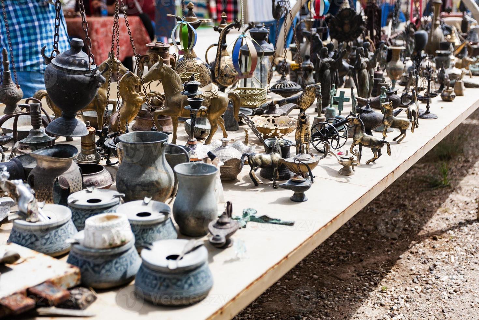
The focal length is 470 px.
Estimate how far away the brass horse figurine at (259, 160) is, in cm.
237.7
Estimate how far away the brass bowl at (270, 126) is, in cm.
302.5
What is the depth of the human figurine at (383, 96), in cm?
323.2
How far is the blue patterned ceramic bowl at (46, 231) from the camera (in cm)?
158.3
